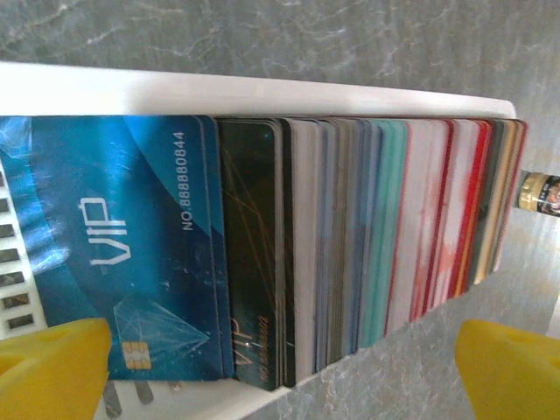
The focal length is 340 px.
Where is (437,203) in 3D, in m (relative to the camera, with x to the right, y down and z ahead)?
(0.060, -0.001, 0.133)

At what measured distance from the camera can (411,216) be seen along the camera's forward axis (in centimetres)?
12.4

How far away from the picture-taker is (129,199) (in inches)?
3.55

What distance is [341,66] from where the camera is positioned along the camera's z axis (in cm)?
15.5

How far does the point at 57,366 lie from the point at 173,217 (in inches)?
1.63

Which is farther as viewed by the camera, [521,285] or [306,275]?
[521,285]

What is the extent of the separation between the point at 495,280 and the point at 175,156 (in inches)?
14.75

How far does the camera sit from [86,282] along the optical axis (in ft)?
0.33

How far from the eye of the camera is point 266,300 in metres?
0.10

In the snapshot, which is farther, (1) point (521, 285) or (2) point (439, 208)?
(1) point (521, 285)

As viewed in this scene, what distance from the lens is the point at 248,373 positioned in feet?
0.36

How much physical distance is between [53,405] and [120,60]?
92 millimetres

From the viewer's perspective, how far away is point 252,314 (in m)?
0.10

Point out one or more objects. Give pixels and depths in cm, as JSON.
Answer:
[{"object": "bright blue VIP card", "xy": [114, 245], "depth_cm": 9.5}, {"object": "credit cards", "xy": [350, 245], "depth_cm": 10.8}]

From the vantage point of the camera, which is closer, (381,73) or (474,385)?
(474,385)

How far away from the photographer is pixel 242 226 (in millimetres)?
92

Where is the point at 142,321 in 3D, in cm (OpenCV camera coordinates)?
(-4.3, 3.5, 10.4)

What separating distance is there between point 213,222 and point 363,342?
2.97 inches
